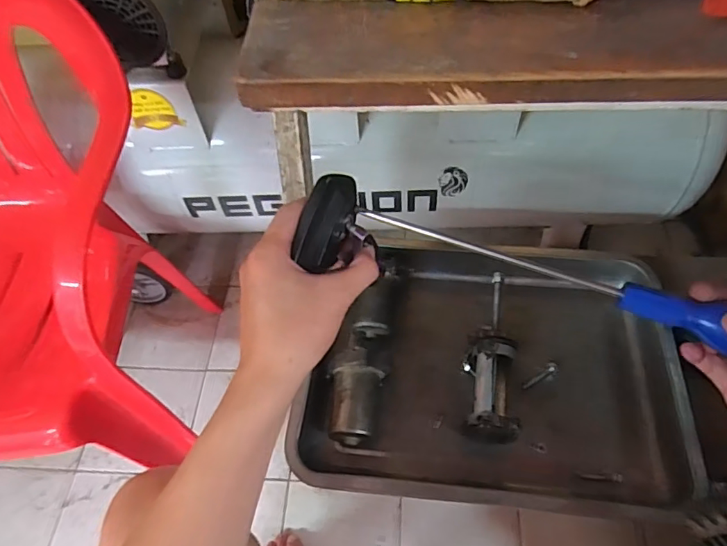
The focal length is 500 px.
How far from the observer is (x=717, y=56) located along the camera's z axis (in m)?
0.257

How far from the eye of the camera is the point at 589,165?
2.452 feet

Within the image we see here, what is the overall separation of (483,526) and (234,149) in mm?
740

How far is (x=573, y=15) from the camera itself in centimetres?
28.4

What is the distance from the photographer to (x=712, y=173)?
2.509 ft

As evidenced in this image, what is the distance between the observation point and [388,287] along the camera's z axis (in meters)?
0.573

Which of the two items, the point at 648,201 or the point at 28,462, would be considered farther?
the point at 28,462

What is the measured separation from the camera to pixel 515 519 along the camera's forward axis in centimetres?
83.3

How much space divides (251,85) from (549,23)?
173mm

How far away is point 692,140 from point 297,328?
27.35 inches

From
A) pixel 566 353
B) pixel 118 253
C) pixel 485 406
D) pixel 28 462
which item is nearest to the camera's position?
pixel 485 406

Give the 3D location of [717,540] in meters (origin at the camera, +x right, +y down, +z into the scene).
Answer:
(0.354, 0.267, 0.497)

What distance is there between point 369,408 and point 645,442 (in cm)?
28.1

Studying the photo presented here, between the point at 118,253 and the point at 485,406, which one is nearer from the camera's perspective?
the point at 485,406

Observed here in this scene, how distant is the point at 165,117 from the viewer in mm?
723

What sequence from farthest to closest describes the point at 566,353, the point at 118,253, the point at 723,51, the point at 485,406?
the point at 118,253
the point at 566,353
the point at 485,406
the point at 723,51

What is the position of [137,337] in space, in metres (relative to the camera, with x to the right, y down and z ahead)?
(-0.455, 0.130, 1.019)

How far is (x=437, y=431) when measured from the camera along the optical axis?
0.525 metres

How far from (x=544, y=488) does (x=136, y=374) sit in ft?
2.519

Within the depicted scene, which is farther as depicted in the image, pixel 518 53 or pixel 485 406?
pixel 485 406

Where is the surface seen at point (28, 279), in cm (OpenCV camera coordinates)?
(-46.9, 0.9, 70.8)

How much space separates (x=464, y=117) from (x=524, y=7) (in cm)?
43.4

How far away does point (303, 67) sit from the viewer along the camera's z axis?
278 mm
